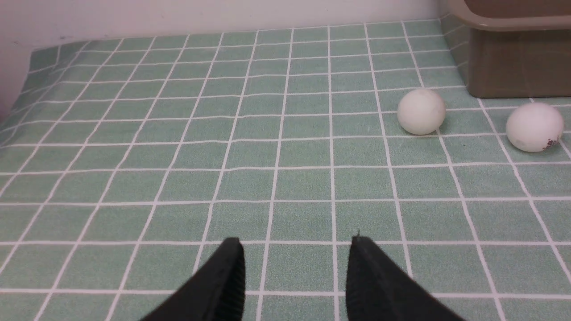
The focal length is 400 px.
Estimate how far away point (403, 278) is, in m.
0.090
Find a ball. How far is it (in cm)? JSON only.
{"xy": [421, 110], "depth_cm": 34.8}
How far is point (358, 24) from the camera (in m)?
0.548
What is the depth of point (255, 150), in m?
0.370
